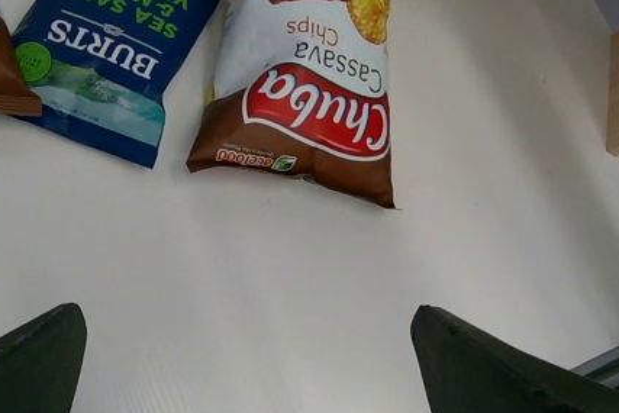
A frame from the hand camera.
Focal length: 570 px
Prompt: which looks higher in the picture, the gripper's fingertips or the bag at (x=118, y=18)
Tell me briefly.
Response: In the picture, the bag at (x=118, y=18) appears higher than the gripper's fingertips.

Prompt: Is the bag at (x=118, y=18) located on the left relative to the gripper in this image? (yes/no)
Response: Yes

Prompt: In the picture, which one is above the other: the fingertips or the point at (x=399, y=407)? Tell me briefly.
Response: The fingertips appear above the point at (x=399, y=407) in the picture.

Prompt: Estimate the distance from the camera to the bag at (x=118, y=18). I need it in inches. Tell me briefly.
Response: Estimated at 16.4 inches.

